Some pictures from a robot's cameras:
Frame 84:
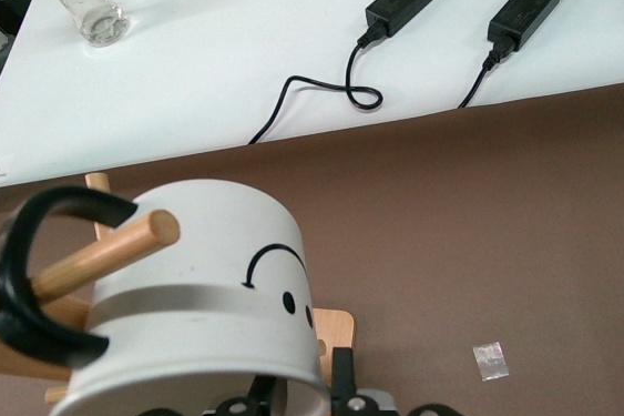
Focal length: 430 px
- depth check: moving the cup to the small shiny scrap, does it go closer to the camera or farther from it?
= farther
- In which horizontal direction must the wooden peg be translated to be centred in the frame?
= right
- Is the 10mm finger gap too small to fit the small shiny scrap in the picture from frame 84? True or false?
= True
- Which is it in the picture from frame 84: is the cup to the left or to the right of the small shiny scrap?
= left
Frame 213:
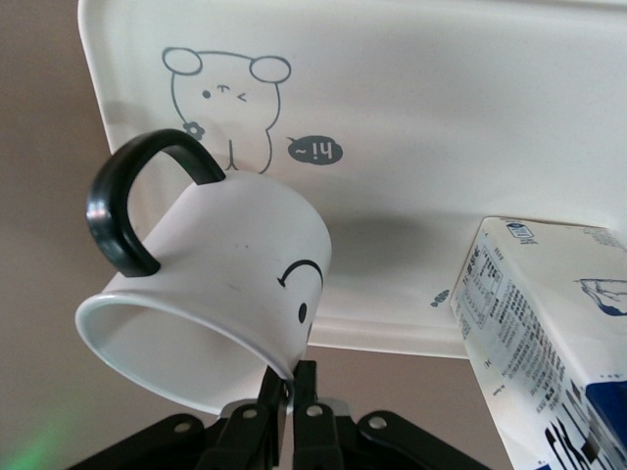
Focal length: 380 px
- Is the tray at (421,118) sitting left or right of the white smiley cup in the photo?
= right
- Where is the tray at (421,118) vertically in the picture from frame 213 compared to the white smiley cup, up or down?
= up
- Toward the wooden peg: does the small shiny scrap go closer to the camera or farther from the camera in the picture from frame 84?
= closer
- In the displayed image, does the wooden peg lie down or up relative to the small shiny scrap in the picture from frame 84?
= up
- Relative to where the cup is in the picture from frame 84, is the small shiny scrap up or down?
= down
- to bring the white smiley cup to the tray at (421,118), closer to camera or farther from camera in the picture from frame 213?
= farther
